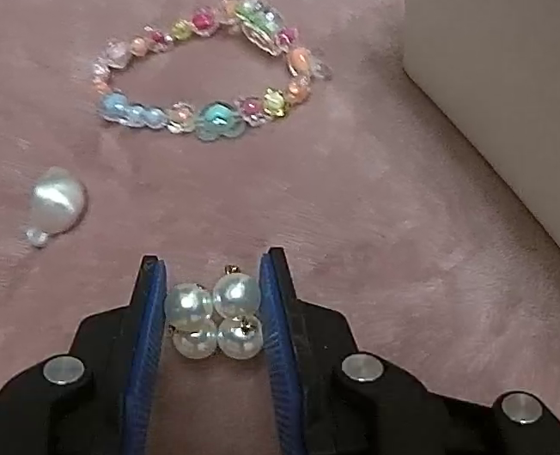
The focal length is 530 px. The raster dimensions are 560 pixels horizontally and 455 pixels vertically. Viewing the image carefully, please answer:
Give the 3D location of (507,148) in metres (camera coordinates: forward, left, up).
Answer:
(0.154, -0.072, 0.022)

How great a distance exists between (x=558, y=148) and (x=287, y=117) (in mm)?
92

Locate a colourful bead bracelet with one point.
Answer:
(206,78)

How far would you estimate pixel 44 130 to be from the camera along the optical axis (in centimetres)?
17.9

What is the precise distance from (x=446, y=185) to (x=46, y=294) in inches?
5.25

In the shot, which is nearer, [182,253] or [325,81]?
[182,253]

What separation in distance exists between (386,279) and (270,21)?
103 millimetres

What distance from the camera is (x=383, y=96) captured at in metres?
0.184

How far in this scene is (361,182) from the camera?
0.168 metres

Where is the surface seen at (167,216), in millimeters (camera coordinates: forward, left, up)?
(165, 36, 3)

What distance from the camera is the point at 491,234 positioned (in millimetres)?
159

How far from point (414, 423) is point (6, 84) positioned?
188 millimetres

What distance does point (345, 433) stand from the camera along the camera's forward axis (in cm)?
7.5

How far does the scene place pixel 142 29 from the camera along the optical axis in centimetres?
20.1

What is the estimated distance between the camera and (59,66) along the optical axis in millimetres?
189

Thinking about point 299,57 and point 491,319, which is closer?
point 491,319

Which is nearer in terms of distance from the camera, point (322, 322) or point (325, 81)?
point (322, 322)

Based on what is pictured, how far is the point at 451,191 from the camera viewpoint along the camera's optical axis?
0.547ft
